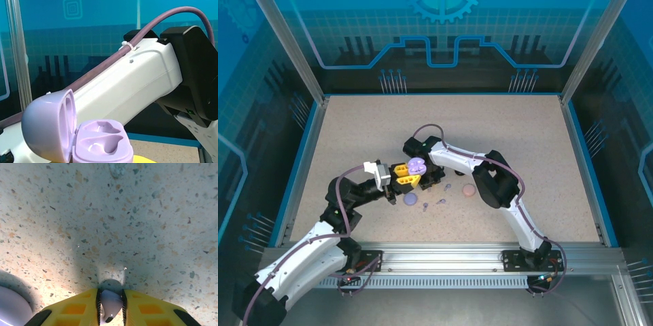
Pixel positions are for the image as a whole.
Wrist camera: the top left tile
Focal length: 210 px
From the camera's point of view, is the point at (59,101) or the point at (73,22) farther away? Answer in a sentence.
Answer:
The point at (73,22) sits farther back.
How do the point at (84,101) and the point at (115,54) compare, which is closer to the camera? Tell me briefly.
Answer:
the point at (84,101)
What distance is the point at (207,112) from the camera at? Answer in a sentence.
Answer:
It's roughly 23.4 centimeters from the lens.
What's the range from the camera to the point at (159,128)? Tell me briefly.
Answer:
Somewhere near 79.2 centimeters.
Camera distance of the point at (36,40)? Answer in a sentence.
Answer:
The point at (36,40) sits about 86.9 centimeters away.
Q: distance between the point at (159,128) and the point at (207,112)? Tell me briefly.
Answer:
Just about 58.2 centimeters.
